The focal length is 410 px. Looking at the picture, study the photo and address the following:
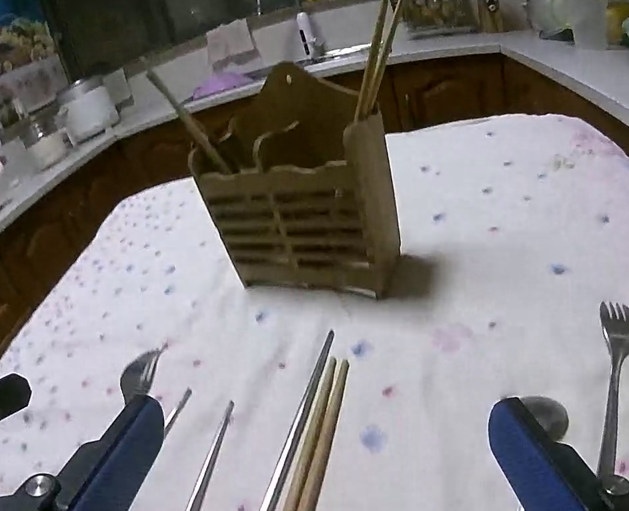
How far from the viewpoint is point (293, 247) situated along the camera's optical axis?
33.0 centimetres

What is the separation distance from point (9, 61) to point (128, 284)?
2009 mm

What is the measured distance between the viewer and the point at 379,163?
299 millimetres

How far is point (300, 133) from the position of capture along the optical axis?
1.063 feet

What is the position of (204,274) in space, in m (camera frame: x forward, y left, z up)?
(0.420, 0.115, -0.019)

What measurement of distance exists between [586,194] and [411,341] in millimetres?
265

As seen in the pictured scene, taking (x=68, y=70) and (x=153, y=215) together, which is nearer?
(x=153, y=215)

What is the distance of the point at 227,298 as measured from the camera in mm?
373

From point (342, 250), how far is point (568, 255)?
7.52 inches

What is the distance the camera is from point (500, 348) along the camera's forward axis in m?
0.246

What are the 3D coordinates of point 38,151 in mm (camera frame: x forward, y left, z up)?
(1319, 1086, 429)

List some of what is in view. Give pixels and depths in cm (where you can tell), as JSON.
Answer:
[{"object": "wooden slatted utensil holder", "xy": [315, 219], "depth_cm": 30.5}, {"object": "spoon", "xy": [549, 415]}, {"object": "fork", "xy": [611, 385], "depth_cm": 19.1}]

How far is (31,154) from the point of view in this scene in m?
1.335

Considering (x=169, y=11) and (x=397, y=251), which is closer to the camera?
(x=397, y=251)

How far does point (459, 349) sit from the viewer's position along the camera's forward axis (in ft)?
0.838

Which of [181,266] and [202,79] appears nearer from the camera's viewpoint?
[181,266]

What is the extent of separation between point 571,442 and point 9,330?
124.8 cm

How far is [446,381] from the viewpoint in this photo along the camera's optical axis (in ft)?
0.781
